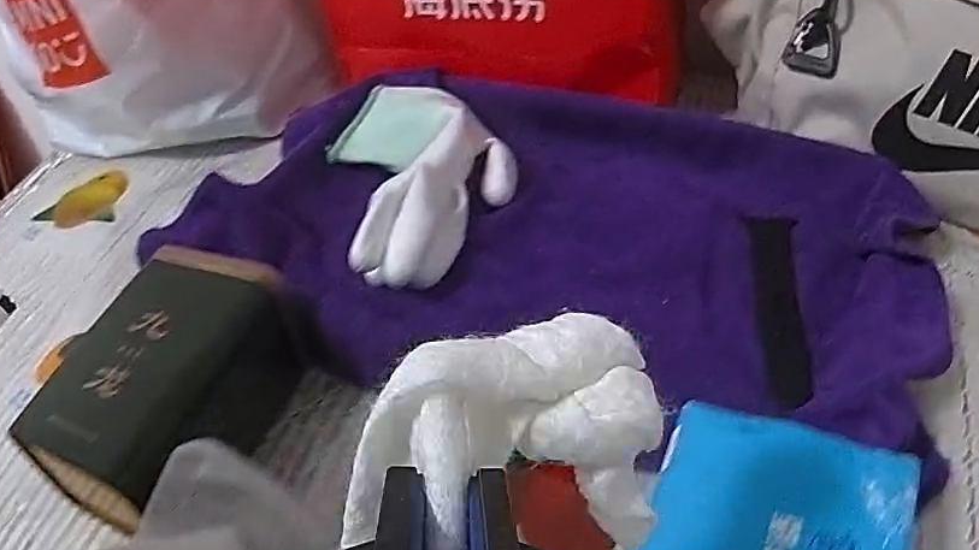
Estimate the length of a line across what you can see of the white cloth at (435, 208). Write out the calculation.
True size ~ 4.7 cm
Endpoints: (393, 175), (465, 232)
Size in the image = sqrt((465 - 393)**2 + (232 - 175)**2) = 92 px
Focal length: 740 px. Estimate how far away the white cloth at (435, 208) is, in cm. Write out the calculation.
Distance = focal length * true size / size in the image = 740 * 4.7 / 92 = 37.8 cm
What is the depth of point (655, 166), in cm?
41.4
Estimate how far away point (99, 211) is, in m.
0.488
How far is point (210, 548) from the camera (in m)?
0.213
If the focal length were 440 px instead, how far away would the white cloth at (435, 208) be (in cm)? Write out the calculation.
Distance = focal length * true size / size in the image = 440 * 4.7 / 92 = 22.5 cm
